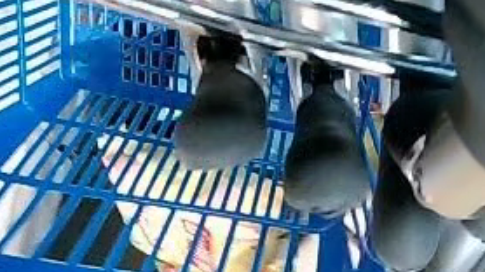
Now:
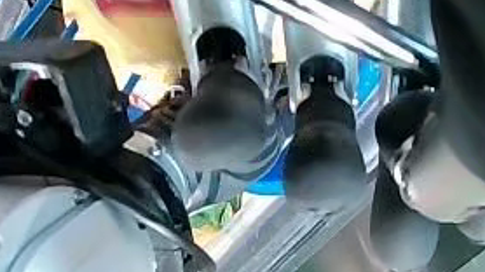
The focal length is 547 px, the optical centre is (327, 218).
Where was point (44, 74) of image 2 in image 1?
moved
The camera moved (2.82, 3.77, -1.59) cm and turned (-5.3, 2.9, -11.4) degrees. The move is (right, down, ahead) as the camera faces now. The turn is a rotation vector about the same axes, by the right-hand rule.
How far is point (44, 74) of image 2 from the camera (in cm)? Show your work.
Same point in image 1: it moved, so can't triangulate
Estimated depth ≈ 18.2 cm
